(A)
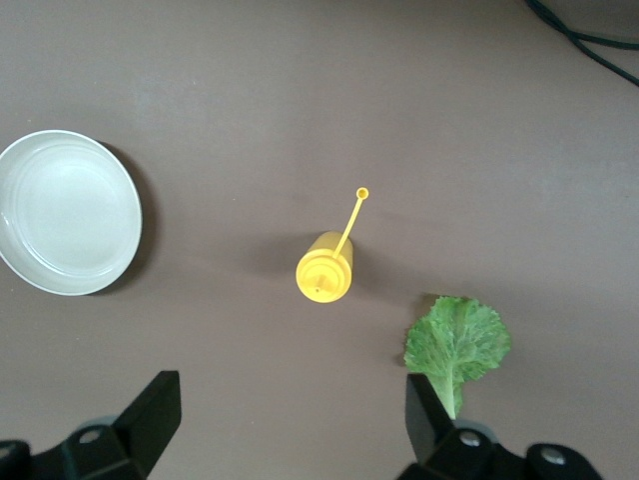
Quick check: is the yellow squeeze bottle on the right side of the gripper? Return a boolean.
True
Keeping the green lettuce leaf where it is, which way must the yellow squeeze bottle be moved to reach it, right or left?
Right.
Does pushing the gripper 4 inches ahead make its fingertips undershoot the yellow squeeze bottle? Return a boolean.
True
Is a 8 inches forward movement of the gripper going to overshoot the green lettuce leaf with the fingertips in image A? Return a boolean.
False
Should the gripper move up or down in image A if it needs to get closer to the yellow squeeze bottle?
Up.
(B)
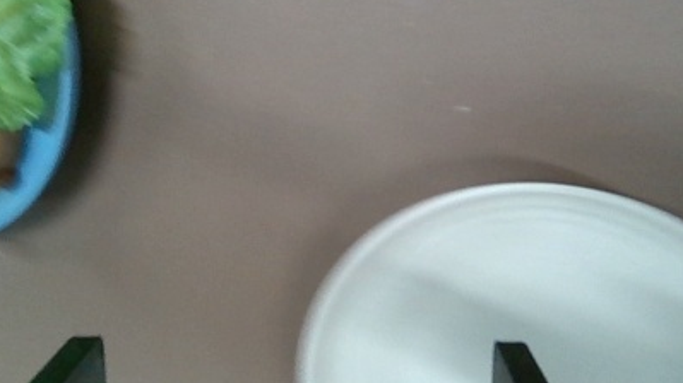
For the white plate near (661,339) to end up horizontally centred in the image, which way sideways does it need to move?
Left.
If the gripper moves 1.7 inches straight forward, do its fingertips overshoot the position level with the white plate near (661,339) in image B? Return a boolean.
False
